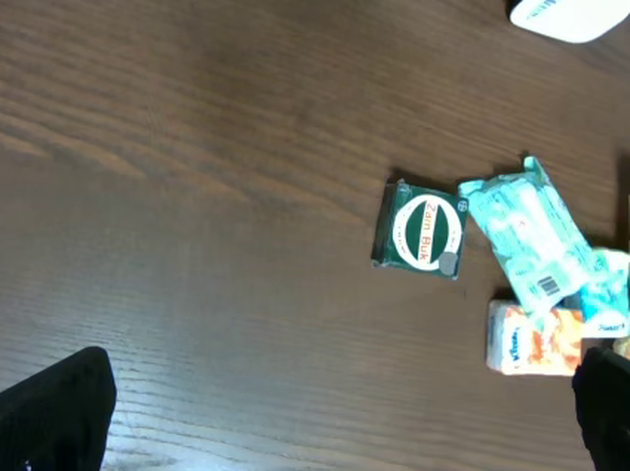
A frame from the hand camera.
Does the dark green packet seen at (x=423, y=214) sit on the left-hand side of the gripper in this picture? Format: JSON
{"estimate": false}

Relative to my fingertips, how far to the side is the small blue-green packet seen at (x=519, y=212), in meters? Format: JSON Use signs: + is right.
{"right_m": 0.139}

How far to go forward till I'm level with the dark green packet seen at (x=423, y=214), in meters? Format: JSON
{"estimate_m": 0.248}

How far ahead of your fingertips is the small blue-green packet seen at (x=519, y=212), counting only the way the gripper faces, in meters? Format: JSON
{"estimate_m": 0.264}

